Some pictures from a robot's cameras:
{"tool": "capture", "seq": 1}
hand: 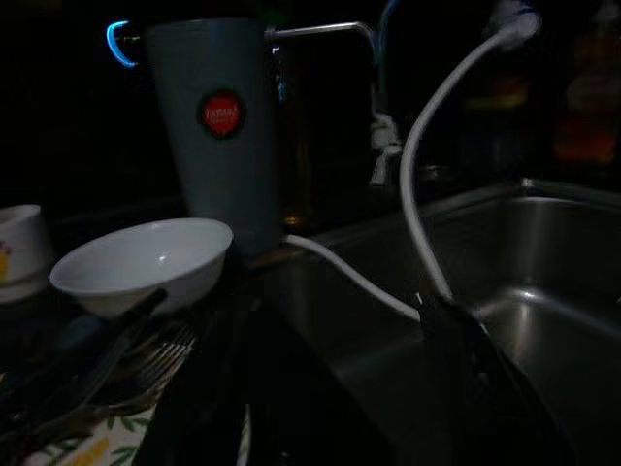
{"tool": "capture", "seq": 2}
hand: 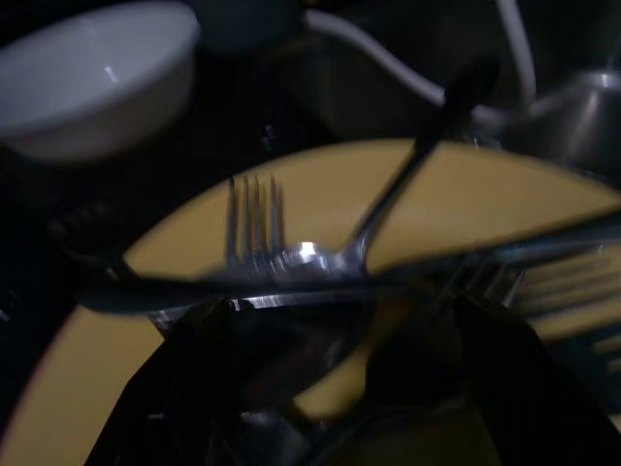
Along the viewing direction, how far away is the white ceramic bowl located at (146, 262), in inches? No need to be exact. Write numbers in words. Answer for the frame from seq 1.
Fifteen inches
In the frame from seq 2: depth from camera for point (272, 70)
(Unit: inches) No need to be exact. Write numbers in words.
Thirteen inches
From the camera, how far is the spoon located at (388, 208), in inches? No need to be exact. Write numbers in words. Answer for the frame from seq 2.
Six inches
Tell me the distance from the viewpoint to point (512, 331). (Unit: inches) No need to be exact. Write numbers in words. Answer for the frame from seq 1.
Twenty-three inches
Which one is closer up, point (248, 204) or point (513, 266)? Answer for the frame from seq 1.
Point (248, 204)
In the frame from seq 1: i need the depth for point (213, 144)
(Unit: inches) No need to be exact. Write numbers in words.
Fifteen inches
